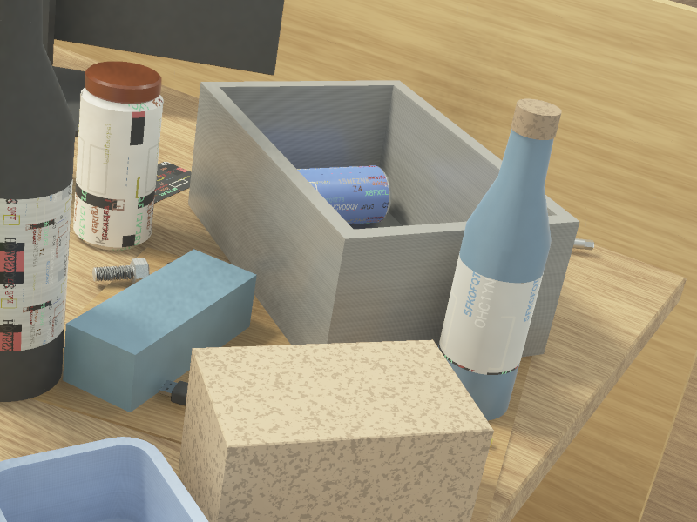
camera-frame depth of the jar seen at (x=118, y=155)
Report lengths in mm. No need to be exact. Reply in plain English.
963 millimetres or so.
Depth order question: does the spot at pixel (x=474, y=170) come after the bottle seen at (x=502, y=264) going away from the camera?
Yes.
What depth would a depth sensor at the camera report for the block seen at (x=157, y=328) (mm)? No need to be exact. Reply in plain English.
Its depth is about 820 millimetres.
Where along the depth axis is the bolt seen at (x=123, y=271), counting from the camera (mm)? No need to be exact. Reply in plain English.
About 950 millimetres.
